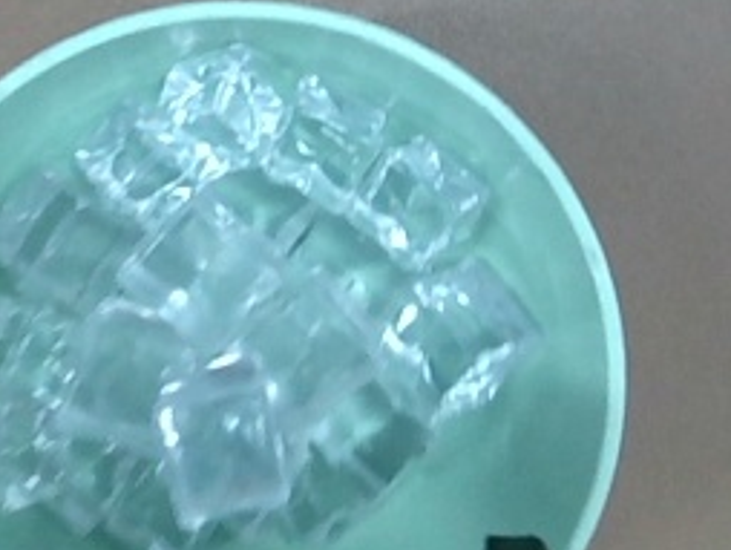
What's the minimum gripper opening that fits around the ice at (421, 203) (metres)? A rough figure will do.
Looks like 0.02 m.

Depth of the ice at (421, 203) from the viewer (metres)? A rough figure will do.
0.21 m or so.

